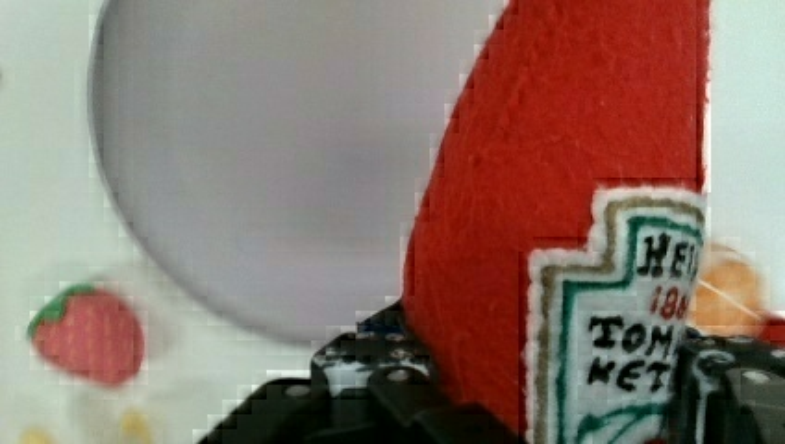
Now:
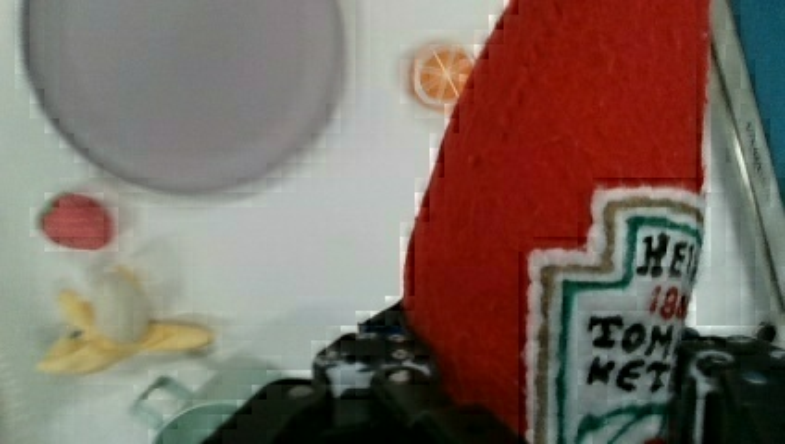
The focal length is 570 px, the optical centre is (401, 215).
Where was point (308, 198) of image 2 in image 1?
out of view
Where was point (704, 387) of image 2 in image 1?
on the gripper
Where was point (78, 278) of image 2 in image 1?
out of view
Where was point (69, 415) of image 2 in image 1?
out of view
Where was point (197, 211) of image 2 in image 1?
out of view
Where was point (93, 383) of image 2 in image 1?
out of view
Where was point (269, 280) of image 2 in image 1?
out of view
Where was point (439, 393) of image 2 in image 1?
on the gripper
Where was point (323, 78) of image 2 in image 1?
out of view
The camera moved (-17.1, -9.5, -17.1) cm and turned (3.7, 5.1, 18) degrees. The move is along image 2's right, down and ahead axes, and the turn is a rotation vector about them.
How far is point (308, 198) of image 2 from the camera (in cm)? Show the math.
Same point in image 1: out of view, so can't triangulate
Estimated depth: about 46.5 cm
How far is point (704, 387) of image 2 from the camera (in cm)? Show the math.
Same point in image 1: it moves with the camera, so can't triangulate
Estimated depth: about 11.4 cm
